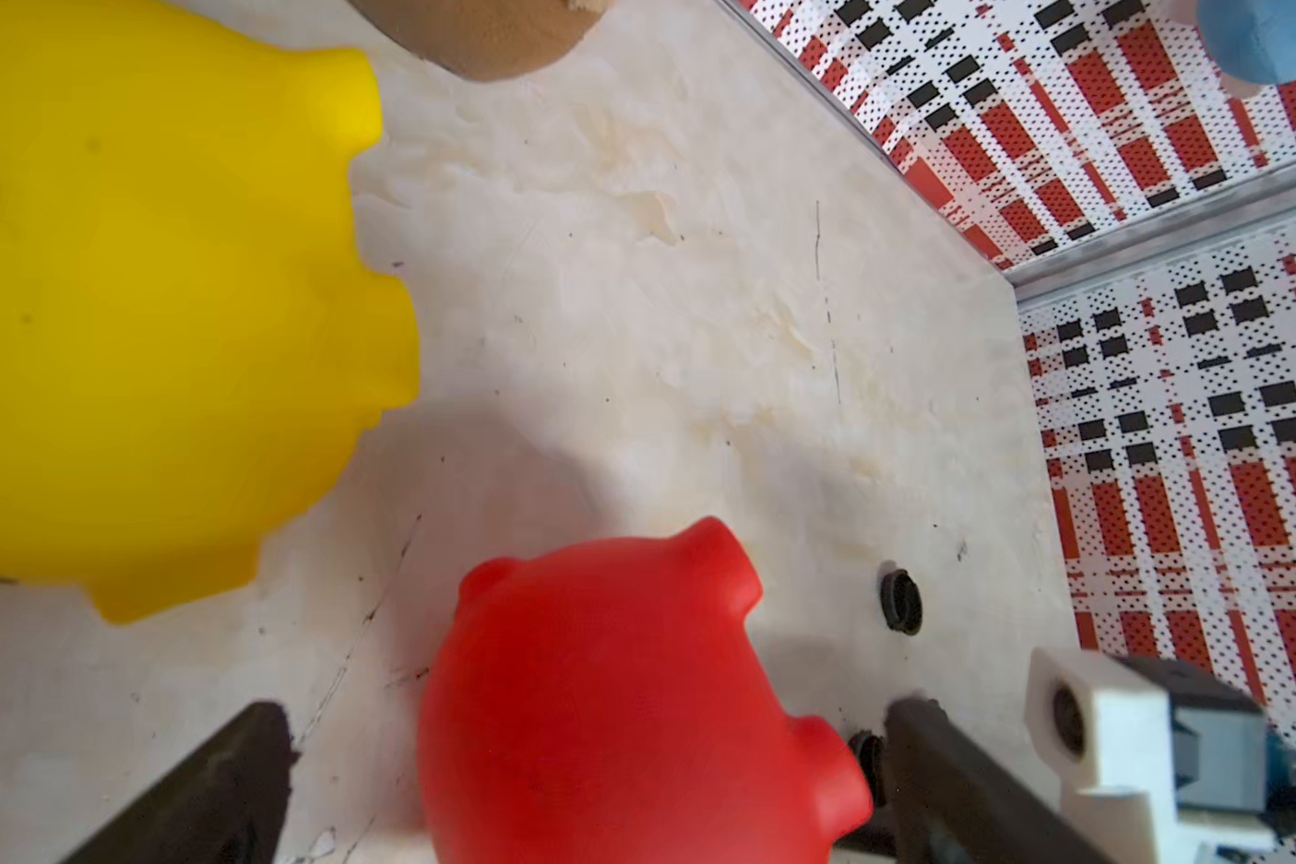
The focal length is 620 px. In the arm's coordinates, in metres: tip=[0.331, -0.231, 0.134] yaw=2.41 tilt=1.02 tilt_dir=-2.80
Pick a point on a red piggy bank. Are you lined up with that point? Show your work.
Red piggy bank: pixel (637, 806)
Spot straight below the gripper: (329, 693)
Offset right in the image ≈ 0.032 m
Offset up in the image ≈ -0.016 m
Image right, in the arm's axes = (cos(yaw), sin(yaw)) = (cos(2.41), sin(2.41)) = (-0.744, 0.668)
Image up, in the arm's axes = (-sin(yaw), cos(yaw)) = (-0.668, -0.744)
Move = offset right · image right + offset up · image up = 0.032 · (-0.744, 0.668) + (-0.016) · (-0.668, -0.744) = (-0.013, 0.033) m
New position = tip + move = (0.331, -0.231) + (-0.013, 0.033) = (0.318, -0.198) m
Distance to move = √((-0.013)² + 0.033²) = 0.035 m
Lined up (within 0.02 m)? 0.035 ≥ 0.02, so no
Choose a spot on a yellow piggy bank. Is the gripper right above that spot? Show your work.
Yellow piggy bank: pixel (77, 352)
Spot straight below the gripper: (329, 693)
Offset right in the image ≈ -0.074 m
Offset up in the image ≈ 0.052 m
Image right, in the arm's axes = (cos(yaw), sin(yaw)) = (cos(2.41), sin(2.41)) = (-0.744, 0.668)
Image up, in the arm's axes = (-sin(yaw), cos(yaw)) = (-0.668, -0.744)
Move = offset right · image right + offset up · image up = -0.074 · (-0.744, 0.668) + 0.052 · (-0.668, -0.744) = (0.020, -0.088) m
New position = tip + move = (0.331, -0.231) + (0.020, -0.088) = (0.351, -0.319) m
Distance to move = √(0.020² + (-0.088)²) = 0.090 m
Lined up (within 0.02 m)? 0.090 ≥ 0.02, so no
